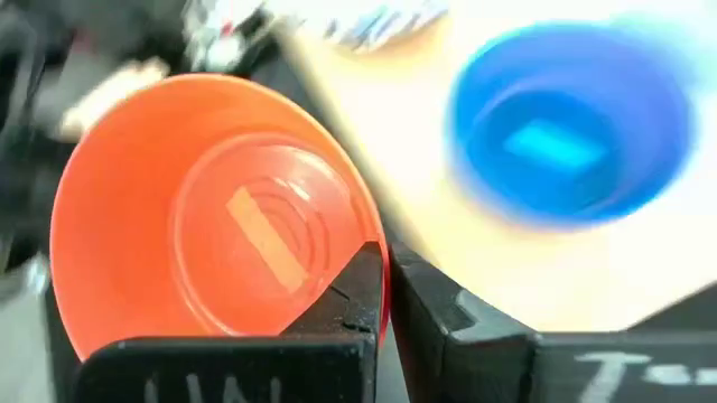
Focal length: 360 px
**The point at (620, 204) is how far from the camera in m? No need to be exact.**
0.19

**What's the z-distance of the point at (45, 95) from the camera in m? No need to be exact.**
0.22

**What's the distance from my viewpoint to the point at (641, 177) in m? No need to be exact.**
0.19

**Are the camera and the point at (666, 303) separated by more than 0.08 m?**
yes

